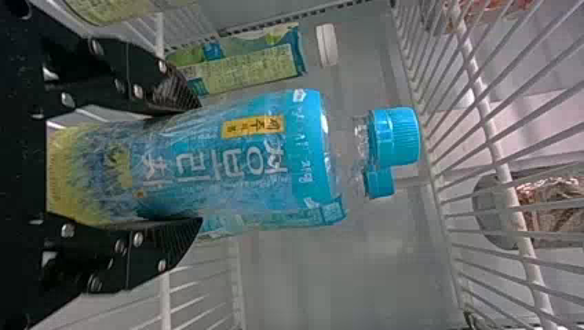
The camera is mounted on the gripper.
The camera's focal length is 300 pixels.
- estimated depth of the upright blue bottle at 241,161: 0.13 meters
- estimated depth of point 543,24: 0.43 meters
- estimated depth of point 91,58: 0.11 meters
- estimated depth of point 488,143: 0.23 meters
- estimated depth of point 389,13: 0.45 meters
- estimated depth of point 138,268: 0.12 meters
